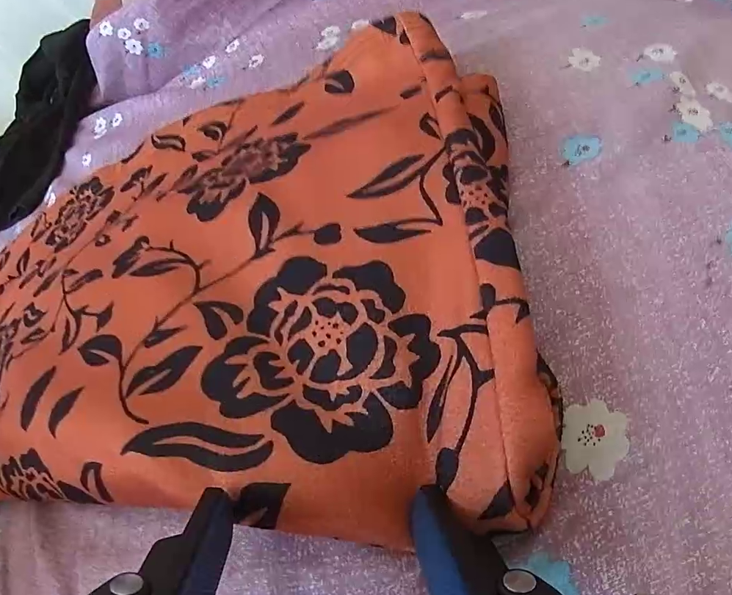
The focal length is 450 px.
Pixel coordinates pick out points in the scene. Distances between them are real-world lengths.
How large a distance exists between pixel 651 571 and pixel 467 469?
0.191 feet

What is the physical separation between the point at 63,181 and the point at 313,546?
50.4 centimetres

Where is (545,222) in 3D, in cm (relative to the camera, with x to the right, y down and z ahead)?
(6.9, -3.1, 16.2)

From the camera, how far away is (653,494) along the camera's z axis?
0.093m

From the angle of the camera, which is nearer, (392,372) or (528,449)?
(528,449)

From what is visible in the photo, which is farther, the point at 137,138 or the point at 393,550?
the point at 137,138

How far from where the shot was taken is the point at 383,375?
0.409 ft

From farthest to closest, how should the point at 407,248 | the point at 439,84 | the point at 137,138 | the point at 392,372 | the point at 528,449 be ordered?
the point at 137,138, the point at 439,84, the point at 407,248, the point at 392,372, the point at 528,449

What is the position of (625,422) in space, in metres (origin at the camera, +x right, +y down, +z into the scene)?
(0.074, 0.031, 0.108)

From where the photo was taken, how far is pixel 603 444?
0.352 feet

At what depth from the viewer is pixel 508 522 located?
0.095m

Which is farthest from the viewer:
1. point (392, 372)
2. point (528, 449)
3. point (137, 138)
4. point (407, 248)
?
point (137, 138)

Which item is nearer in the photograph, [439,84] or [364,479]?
[364,479]

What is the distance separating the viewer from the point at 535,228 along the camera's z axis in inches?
6.37

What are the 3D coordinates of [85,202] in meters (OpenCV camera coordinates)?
(-0.193, -0.076, 0.270)

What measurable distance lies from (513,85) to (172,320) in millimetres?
215

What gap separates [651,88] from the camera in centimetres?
19.0

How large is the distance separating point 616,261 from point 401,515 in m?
0.111

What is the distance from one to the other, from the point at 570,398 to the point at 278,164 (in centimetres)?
15.4

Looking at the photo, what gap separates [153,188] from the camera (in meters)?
0.238

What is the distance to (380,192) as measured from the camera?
16.4 cm

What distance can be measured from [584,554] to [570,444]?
3.1 centimetres

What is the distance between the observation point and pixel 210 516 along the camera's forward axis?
89 millimetres
